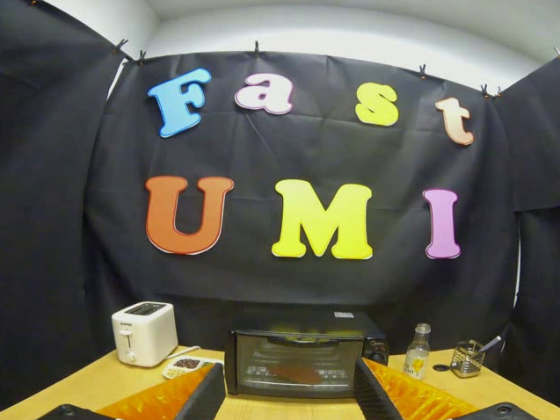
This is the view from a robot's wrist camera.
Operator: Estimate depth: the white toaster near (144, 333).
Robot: 542mm
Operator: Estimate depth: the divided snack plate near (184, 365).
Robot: 567mm
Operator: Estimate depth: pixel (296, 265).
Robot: 856mm
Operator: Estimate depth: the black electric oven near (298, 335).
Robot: 466mm
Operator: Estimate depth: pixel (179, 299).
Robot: 797mm
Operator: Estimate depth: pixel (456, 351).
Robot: 538mm
